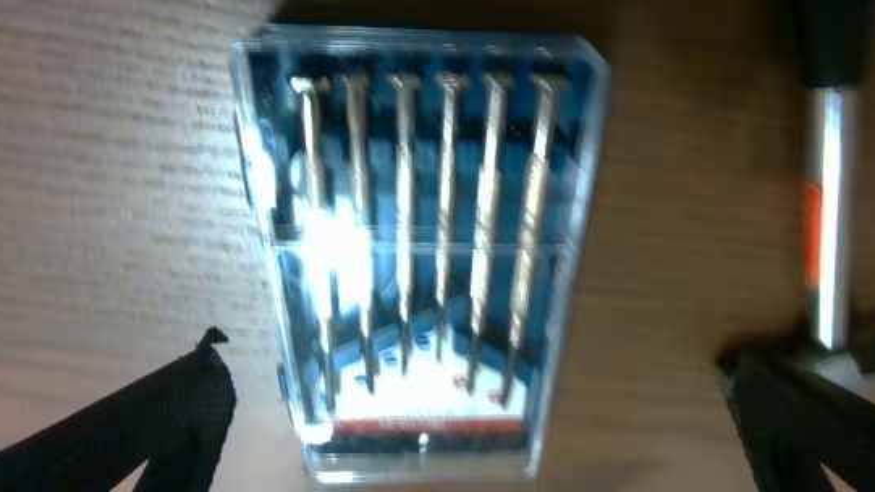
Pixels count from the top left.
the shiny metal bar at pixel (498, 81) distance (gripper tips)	2.4 inches.
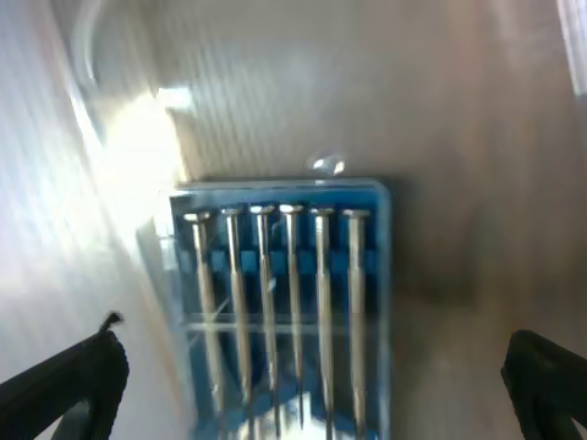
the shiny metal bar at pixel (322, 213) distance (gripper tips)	2.0 inches.
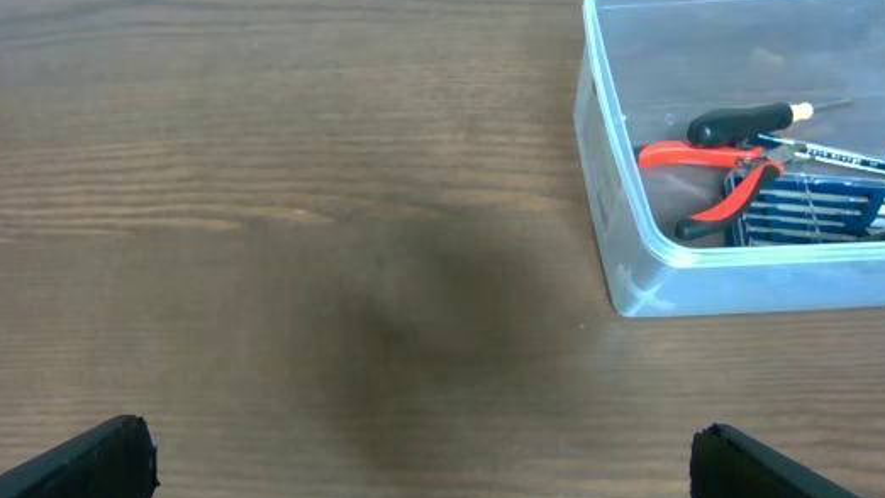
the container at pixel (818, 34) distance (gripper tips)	15.8 inches.
